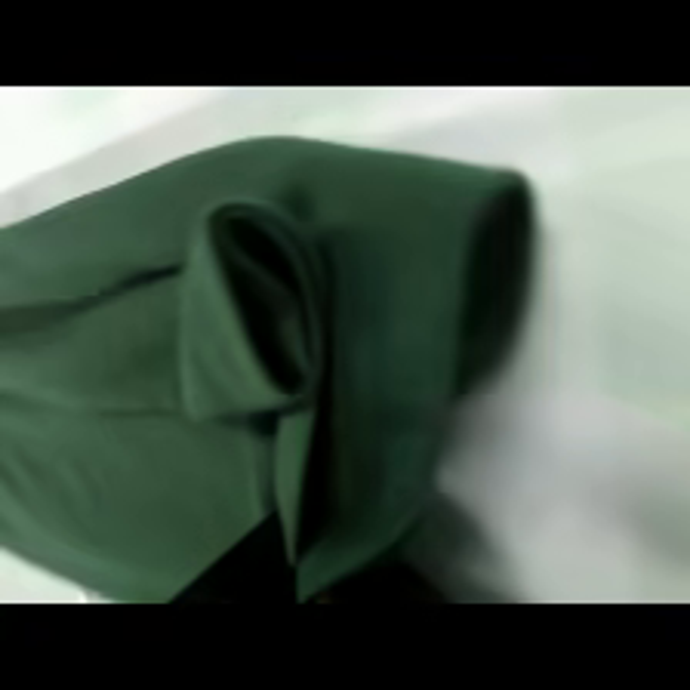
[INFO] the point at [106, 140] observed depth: 201mm
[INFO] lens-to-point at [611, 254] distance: 119mm
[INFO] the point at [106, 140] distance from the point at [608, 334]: 146mm
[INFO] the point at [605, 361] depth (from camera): 128mm
